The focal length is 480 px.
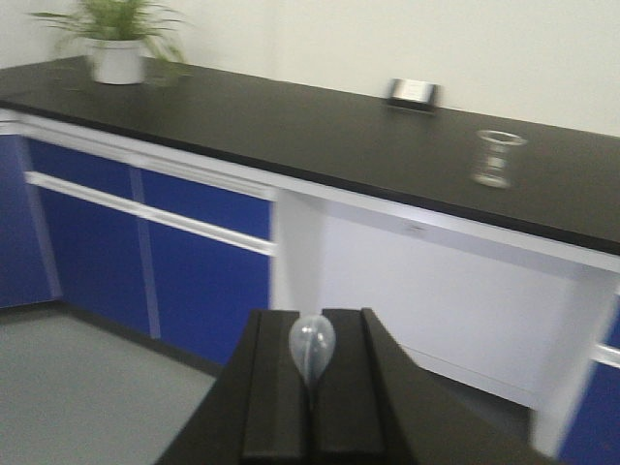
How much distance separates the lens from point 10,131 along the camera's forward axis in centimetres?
128.5

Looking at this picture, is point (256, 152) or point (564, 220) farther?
point (256, 152)

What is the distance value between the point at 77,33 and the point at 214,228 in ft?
2.426

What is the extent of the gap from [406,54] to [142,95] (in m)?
0.799

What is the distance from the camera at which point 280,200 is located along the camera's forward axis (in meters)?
1.084

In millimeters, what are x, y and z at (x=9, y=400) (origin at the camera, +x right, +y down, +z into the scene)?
(-819, 501, 1302)

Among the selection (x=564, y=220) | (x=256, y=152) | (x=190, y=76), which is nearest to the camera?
(x=564, y=220)

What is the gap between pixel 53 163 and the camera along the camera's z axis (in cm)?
130.1

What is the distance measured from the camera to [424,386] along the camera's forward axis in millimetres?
82

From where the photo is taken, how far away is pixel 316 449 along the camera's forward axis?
0.248ft

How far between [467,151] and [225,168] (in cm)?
56.8

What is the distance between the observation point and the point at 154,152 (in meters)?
1.134

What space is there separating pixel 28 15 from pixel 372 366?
186.3cm

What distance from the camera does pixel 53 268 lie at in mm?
1498

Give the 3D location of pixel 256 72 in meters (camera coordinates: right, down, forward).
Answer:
(-0.192, -0.508, 1.684)

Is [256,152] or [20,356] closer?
[256,152]

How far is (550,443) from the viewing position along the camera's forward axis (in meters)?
1.137

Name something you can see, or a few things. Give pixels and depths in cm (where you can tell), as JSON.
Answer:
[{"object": "black bench", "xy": [319, 131], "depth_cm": 121.0}, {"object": "transparent chemical", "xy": [311, 345]}]
